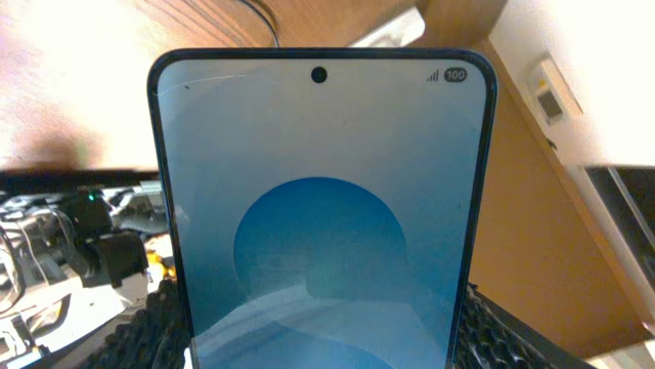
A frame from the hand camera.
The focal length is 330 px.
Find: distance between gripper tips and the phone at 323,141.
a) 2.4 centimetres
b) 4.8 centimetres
b) 4.8 centimetres
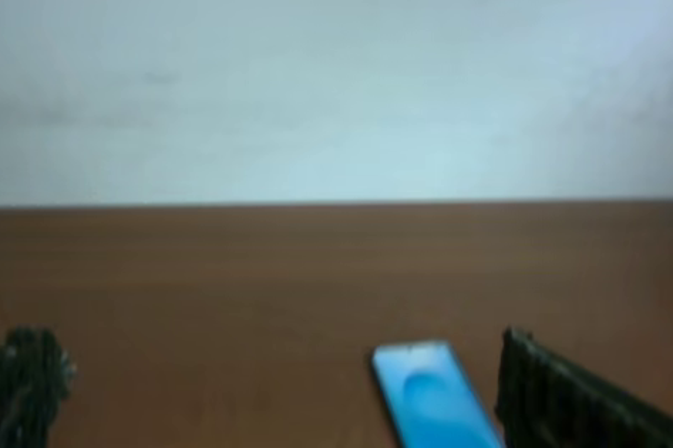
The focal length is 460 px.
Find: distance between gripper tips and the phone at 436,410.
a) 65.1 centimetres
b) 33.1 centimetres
b) 33.1 centimetres
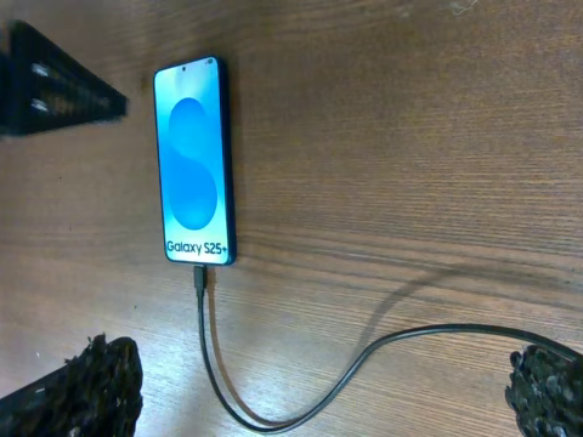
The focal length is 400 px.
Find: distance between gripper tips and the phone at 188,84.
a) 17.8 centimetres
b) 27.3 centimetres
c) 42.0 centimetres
b) 27.3 centimetres
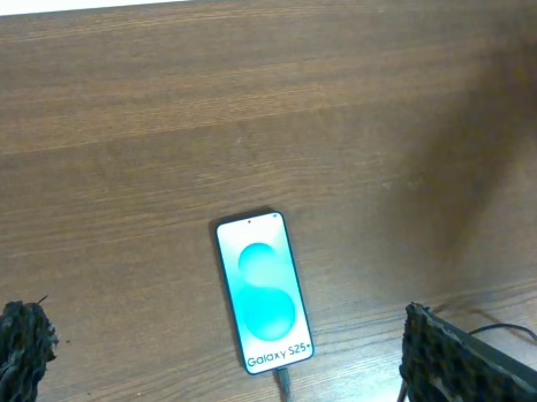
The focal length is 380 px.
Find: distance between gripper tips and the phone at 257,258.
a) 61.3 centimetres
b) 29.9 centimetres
b) 29.9 centimetres
